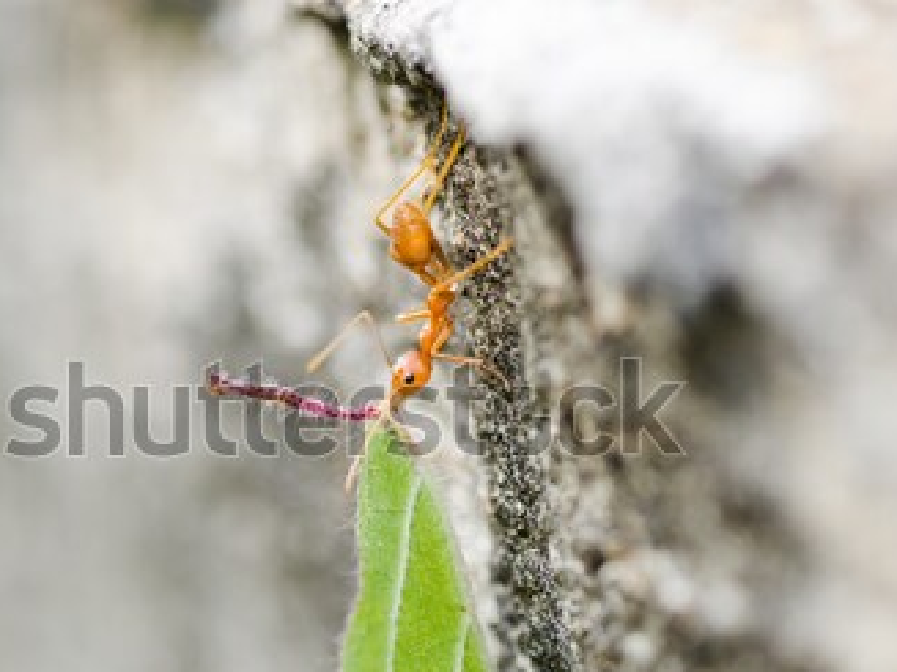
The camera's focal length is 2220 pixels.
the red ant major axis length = 13 millimeters
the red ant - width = 6 millimeters
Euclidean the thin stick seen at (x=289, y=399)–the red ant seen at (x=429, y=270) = 12 millimeters
